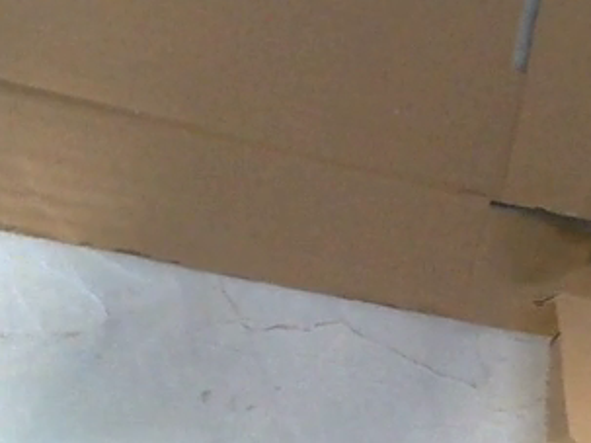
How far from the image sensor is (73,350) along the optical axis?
0.885 feet

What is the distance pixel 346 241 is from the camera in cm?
28.1

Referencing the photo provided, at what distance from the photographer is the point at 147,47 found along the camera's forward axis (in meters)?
0.272

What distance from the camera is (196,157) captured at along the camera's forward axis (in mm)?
274

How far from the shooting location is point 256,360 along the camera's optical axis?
0.914ft

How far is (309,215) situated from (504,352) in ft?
0.307

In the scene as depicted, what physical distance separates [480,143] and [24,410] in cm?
18.8

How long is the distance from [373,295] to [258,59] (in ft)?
0.312

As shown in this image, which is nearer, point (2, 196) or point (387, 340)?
point (2, 196)

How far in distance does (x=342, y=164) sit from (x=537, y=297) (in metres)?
0.092

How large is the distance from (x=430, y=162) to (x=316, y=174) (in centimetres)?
4.3

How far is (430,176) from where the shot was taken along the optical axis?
28.5 cm

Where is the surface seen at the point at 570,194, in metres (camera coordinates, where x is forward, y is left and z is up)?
(0.282, -0.104, 0.010)

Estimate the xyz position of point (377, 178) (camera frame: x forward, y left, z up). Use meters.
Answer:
(0.283, -0.031, 0.016)

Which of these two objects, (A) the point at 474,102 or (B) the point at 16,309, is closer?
(B) the point at 16,309

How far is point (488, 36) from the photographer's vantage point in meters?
0.289

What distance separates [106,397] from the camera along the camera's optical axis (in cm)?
27.1

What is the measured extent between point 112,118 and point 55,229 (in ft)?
0.139

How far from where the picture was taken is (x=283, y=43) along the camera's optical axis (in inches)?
10.95

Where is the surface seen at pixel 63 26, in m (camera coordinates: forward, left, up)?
(0.268, 0.078, 0.066)

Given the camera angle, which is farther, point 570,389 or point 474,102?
point 474,102
